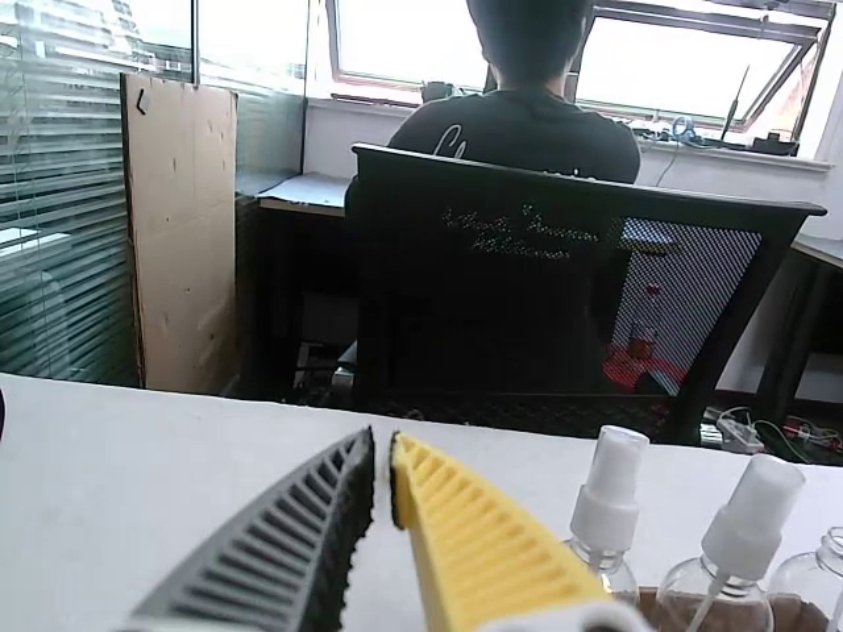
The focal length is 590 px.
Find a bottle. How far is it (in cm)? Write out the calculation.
Position in the image: (603, 519)
Endpoints: (573, 512), (637, 516)
Apparent size = sqrt((637 - 573)^2 + (516 - 512)^2) = 64 px
Real size: about 2.3 cm
Depth = focal length * real size / apparent size = 590 * 2.3 / 64 = 21.2 cm
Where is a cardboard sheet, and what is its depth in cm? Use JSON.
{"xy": [179, 125], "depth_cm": 109.5}
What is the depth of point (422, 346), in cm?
73.8
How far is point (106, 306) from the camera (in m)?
0.975
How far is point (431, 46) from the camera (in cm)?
215.8
